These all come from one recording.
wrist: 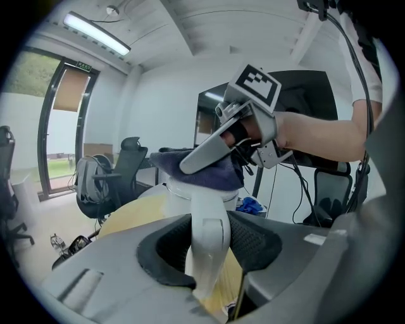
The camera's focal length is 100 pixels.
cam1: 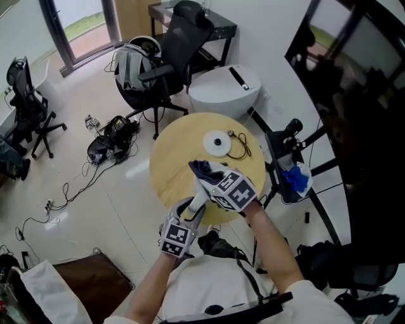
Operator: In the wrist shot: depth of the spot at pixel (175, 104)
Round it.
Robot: around 1.3 m
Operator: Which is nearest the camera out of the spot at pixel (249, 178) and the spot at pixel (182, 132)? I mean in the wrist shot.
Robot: the spot at pixel (249, 178)
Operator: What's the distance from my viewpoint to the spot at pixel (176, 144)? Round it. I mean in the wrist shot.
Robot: around 1.3 m
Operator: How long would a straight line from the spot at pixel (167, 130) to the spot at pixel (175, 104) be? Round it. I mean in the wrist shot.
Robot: around 0.4 m
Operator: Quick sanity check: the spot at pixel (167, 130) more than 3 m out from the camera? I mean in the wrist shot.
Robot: nope
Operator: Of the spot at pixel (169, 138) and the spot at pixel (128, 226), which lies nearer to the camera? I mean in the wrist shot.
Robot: the spot at pixel (128, 226)
